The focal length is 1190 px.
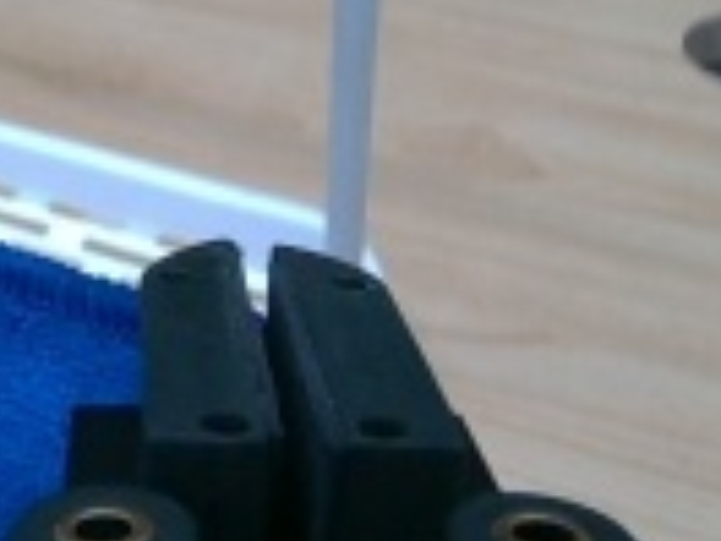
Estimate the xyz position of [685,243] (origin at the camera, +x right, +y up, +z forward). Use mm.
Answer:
(77, 6, 308)

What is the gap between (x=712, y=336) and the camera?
0.927ft

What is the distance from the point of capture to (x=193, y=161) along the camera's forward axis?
12.93 inches

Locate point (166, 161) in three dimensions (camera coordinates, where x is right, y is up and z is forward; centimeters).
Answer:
(-5.4, 3.0, 32.8)

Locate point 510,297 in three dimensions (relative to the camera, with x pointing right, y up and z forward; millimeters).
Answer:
(34, -7, 289)

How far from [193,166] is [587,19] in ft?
0.471

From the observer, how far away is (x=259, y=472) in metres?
0.077

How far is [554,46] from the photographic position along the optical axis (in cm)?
38.2

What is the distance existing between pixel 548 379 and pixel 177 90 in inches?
5.98

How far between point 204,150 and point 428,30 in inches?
3.74

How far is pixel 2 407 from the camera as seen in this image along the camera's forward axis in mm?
117

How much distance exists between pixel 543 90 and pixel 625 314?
0.098 m

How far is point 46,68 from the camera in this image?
0.364m

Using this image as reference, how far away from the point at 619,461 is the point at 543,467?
0.052 ft

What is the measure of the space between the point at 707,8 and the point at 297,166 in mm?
155

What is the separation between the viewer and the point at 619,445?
0.255m

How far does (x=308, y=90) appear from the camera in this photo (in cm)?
35.9

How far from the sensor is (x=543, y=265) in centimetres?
29.9
